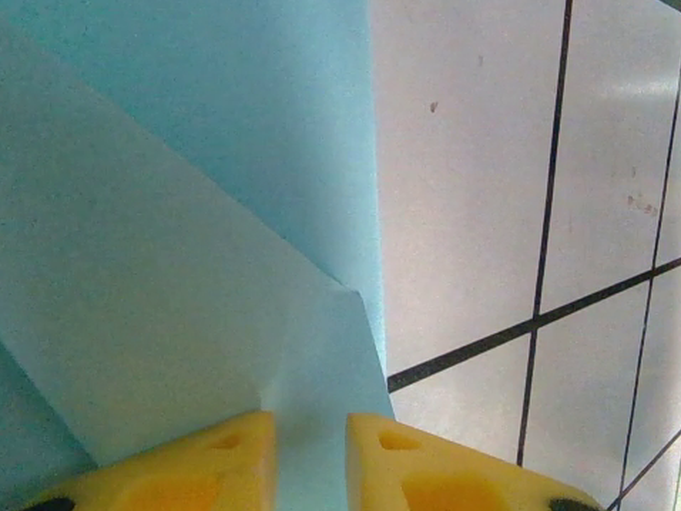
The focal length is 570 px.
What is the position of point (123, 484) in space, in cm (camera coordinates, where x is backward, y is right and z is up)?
(-6.7, -2.6, -2.8)

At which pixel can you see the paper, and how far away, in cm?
[130,202], 7.0 cm

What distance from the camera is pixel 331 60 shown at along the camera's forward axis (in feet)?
0.30

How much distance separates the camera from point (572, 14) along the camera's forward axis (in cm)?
14.9

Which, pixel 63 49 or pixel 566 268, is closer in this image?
pixel 63 49

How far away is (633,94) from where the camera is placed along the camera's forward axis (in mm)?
188

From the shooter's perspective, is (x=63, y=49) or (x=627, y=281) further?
(x=627, y=281)

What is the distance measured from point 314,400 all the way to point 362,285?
0.02 m

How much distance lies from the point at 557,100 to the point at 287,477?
0.382 ft

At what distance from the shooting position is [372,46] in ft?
0.32

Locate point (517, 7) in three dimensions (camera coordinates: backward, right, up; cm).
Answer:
(-13.0, 4.1, 5.7)

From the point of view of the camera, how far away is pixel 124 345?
0.07 metres

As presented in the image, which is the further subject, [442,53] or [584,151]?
[584,151]

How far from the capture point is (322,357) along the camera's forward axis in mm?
99

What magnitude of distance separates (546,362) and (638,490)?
0.15 meters

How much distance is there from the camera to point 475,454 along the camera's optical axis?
0.253ft

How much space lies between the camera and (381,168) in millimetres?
106

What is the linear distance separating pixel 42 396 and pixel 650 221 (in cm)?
22.1
